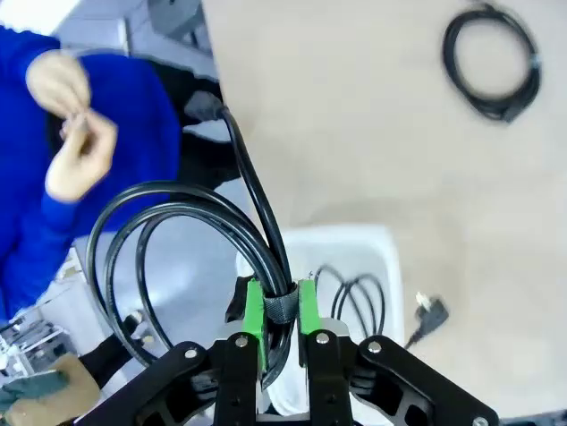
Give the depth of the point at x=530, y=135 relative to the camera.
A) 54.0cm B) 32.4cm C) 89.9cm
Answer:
B
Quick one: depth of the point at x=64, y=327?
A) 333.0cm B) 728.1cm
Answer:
A
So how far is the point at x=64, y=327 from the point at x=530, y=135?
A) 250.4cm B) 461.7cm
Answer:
B
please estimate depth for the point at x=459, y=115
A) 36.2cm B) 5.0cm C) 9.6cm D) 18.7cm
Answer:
A
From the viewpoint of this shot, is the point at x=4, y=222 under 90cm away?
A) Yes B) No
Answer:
A
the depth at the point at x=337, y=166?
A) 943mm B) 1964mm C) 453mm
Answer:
C
